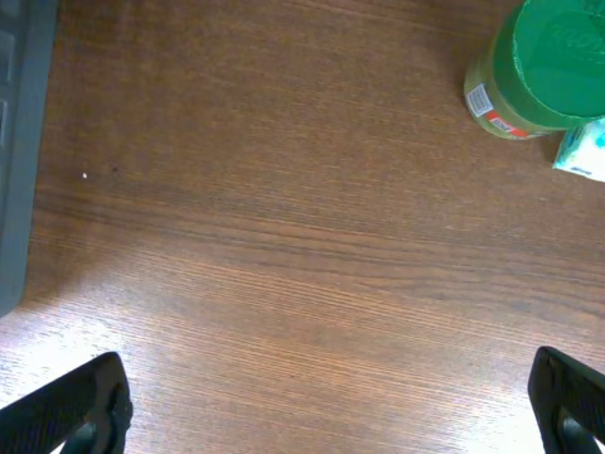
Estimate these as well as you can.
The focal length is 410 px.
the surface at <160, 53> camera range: 281 millimeters
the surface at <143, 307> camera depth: 300 millimeters
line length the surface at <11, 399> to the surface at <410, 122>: 354 millimeters
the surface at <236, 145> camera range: 280 millimeters
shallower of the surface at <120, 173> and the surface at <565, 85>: the surface at <565, 85>
